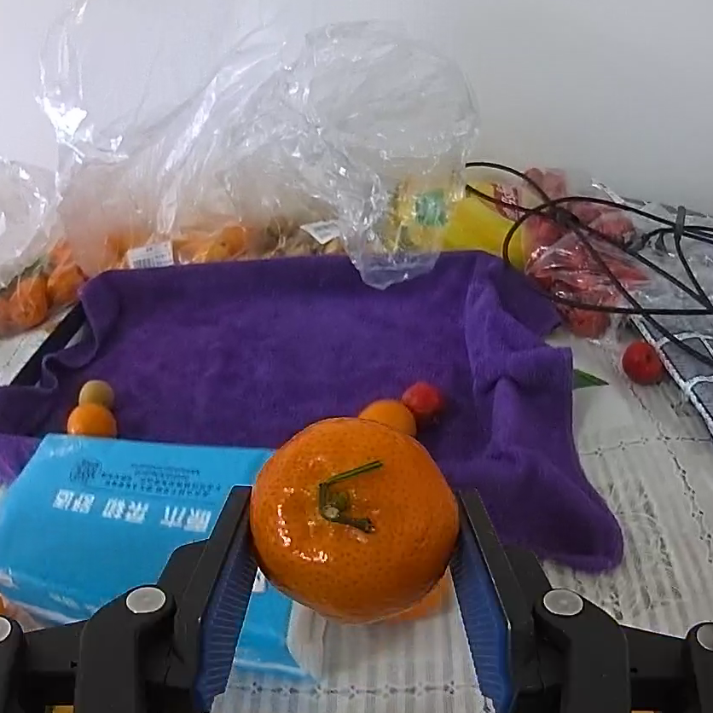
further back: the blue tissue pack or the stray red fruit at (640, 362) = stray red fruit
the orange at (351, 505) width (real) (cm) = 4.2
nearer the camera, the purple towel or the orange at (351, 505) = orange
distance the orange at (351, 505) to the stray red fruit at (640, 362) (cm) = 27.4
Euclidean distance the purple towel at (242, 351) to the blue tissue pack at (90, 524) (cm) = 19.5
